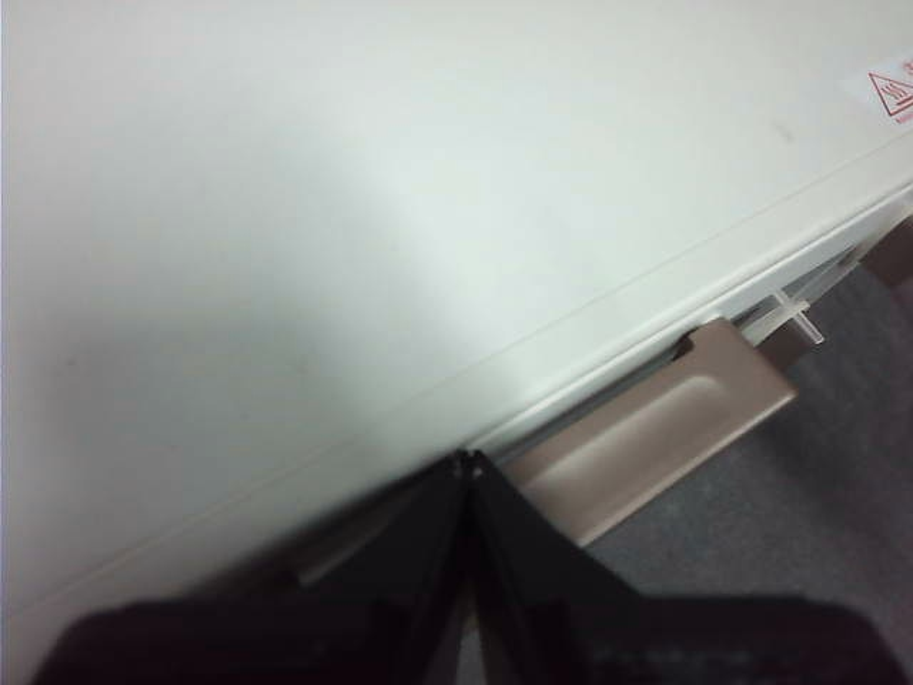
Please find the distance between the handle seen at (649,435) and the gripper's fingertips. Give it in cm. Number only.
4.9
